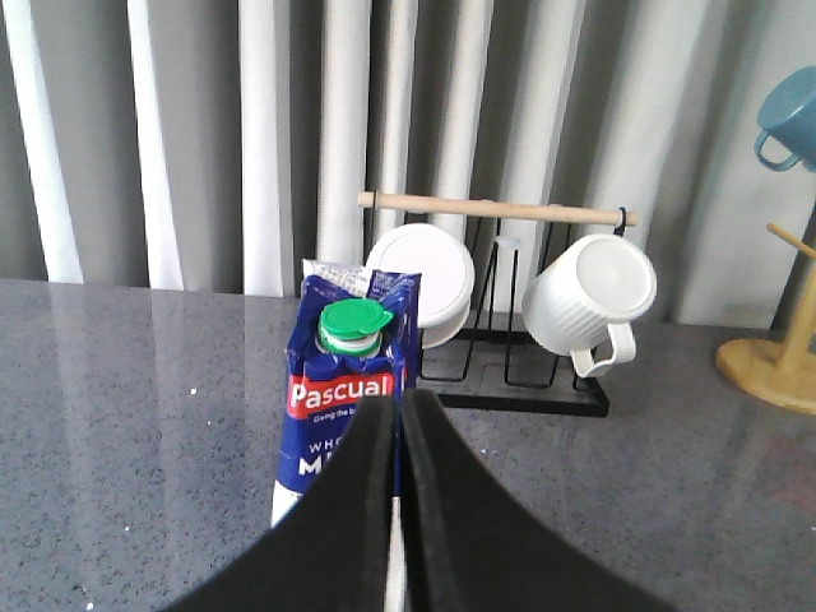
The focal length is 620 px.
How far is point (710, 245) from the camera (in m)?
0.721
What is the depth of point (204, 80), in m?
0.644
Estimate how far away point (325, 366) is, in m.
0.282
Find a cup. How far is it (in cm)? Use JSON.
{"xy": [582, 302], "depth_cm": 48.2}
